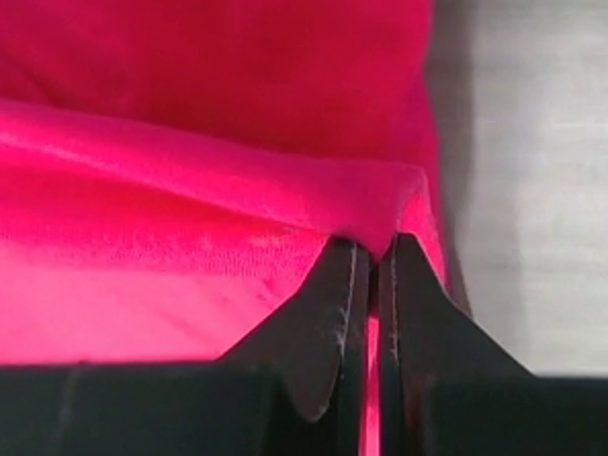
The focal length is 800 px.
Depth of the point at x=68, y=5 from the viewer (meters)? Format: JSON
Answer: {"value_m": 0.211}
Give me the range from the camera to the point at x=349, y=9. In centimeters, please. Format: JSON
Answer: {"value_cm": 18.1}
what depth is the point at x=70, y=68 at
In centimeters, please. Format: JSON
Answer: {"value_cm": 21.6}
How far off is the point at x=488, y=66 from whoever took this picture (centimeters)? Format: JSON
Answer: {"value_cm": 19.7}
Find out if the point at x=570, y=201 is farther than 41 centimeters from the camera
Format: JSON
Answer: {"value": false}
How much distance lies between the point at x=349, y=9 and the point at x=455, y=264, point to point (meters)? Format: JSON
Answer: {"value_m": 0.093}
